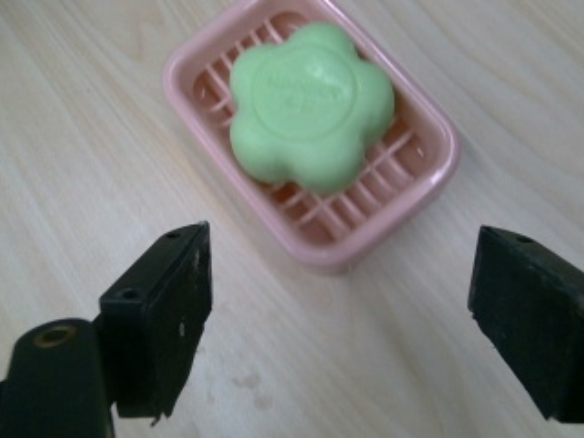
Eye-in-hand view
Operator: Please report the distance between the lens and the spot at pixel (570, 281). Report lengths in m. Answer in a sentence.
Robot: The z-distance from the camera to the spot at pixel (570, 281) is 0.068 m.
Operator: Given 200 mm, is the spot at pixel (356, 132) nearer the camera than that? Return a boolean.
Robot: true
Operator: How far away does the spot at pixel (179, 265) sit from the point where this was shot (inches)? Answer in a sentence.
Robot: The camera sees the spot at pixel (179, 265) at a depth of 3.1 in.
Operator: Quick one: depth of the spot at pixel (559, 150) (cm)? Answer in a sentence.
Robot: The spot at pixel (559, 150) is at a depth of 18.0 cm.
